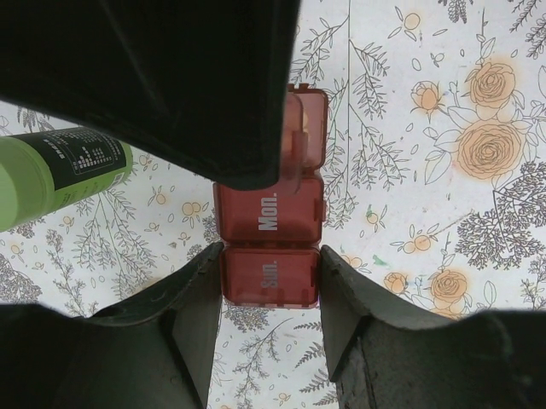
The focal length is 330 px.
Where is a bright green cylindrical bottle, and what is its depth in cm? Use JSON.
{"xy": [52, 169], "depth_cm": 18.8}
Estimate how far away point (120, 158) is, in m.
0.251
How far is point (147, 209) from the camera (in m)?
0.279
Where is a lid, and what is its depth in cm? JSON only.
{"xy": [260, 277], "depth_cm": 13.1}
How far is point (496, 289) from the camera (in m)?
0.251
